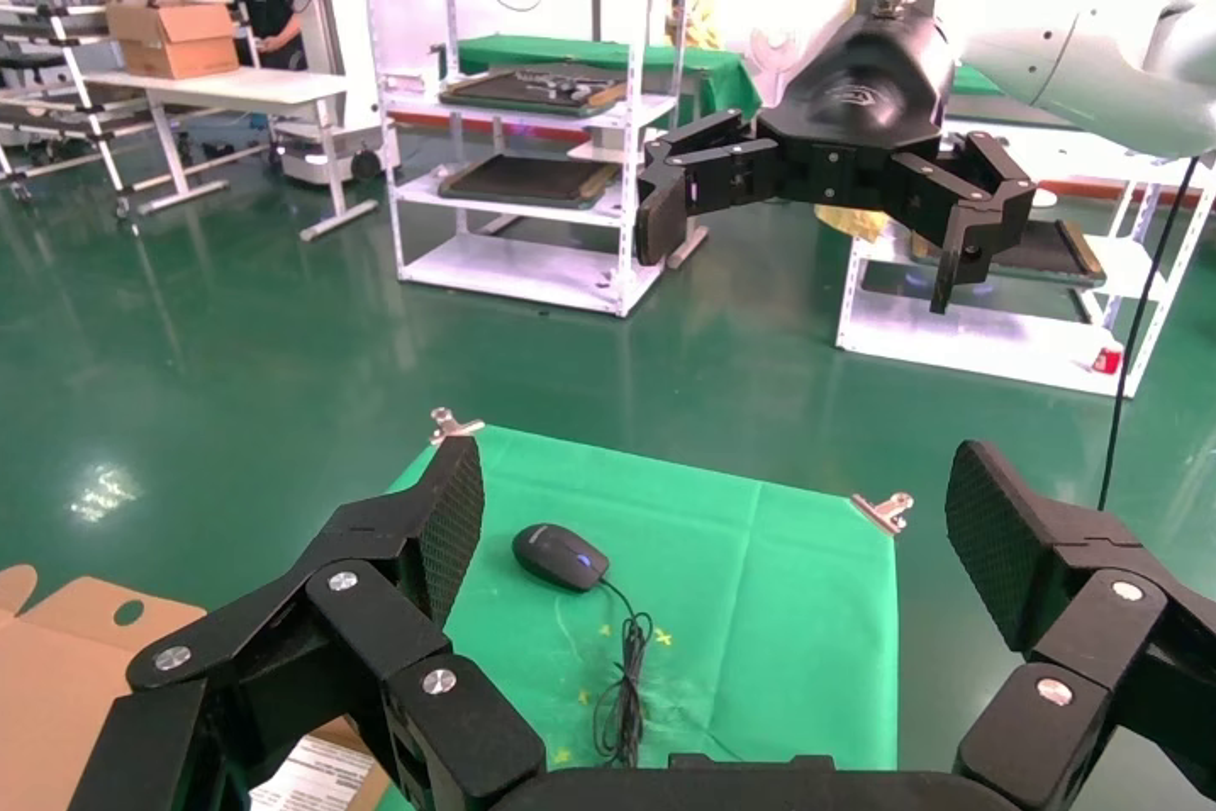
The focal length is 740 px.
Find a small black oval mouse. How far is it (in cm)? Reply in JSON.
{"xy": [558, 557], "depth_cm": 73.6}
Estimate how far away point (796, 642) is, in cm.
70.3
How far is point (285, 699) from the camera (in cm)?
9.9
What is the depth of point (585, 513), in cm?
83.6
